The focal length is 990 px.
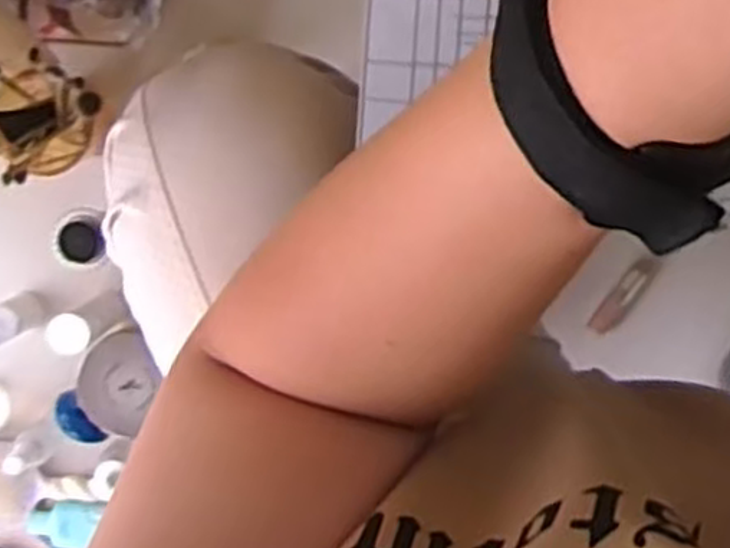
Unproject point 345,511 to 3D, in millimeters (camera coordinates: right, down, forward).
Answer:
(-6, 76, 326)

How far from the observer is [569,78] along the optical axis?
0.24 metres

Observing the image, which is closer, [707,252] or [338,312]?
[338,312]

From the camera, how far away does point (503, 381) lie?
36.6cm

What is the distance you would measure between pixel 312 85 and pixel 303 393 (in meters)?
0.16

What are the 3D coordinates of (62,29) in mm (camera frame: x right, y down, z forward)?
(-273, -221, 881)

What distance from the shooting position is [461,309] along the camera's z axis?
301 mm

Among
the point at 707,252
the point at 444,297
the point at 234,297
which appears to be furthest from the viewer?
the point at 707,252

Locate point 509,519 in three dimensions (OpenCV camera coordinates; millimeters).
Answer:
(47, 79, 327)

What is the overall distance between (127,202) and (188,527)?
17.6cm

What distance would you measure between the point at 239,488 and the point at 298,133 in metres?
0.17

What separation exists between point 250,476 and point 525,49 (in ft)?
0.54

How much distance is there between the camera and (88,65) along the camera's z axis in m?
0.87

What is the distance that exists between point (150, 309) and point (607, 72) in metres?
0.28

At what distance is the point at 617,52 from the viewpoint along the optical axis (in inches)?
8.88

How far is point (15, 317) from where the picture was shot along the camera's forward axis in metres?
0.86

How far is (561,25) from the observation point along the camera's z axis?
0.786 ft

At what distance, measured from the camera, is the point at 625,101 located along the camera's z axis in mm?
230

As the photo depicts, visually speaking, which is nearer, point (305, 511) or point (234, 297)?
point (305, 511)

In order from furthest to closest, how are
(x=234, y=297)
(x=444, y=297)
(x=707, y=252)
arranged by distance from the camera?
(x=707, y=252) > (x=234, y=297) > (x=444, y=297)

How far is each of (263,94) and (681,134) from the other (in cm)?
22.9

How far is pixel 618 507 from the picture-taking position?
0.939 feet
